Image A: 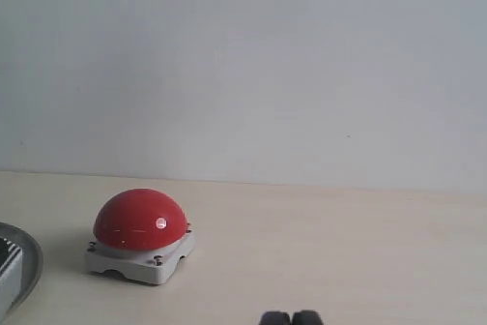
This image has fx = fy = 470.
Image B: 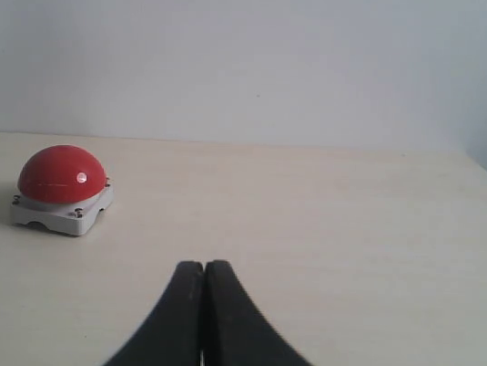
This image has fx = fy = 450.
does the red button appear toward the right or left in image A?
left
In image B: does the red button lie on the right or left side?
left
